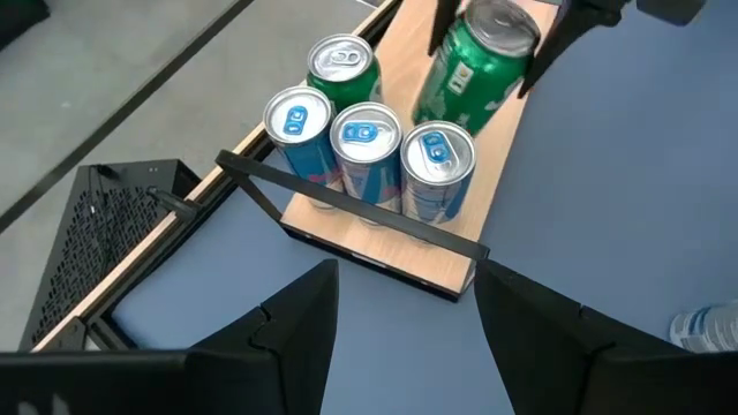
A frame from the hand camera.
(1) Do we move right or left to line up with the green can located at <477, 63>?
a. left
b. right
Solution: b
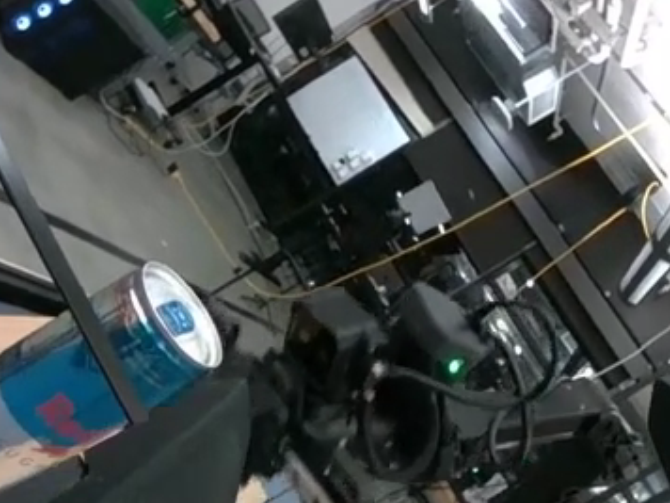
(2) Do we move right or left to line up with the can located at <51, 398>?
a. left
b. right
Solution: a
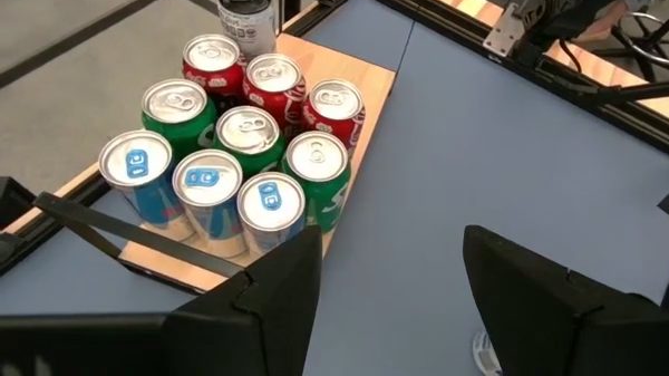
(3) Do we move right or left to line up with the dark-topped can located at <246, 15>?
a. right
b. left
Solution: b
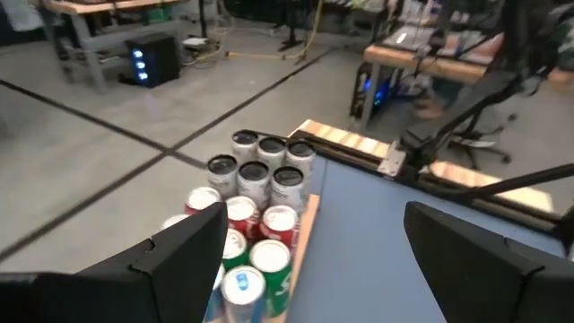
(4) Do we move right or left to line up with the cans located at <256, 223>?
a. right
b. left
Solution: b
